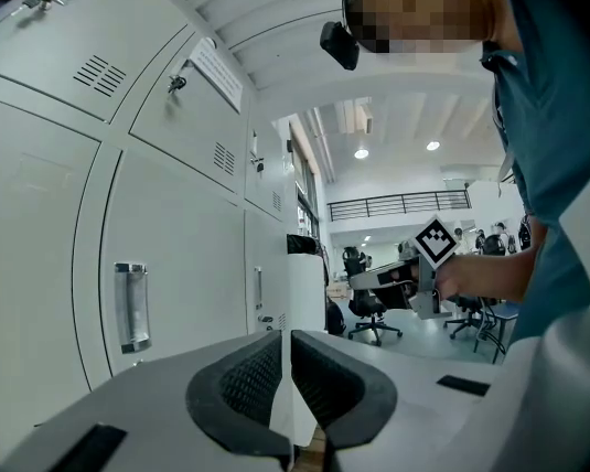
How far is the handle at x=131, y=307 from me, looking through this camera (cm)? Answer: About 13.8 centimetres from the camera.
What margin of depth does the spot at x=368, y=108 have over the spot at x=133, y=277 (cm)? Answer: Roughly 370.3 centimetres farther from the camera.
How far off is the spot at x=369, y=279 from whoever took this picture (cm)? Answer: About 27.3 centimetres.
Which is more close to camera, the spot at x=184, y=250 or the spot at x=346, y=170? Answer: the spot at x=184, y=250
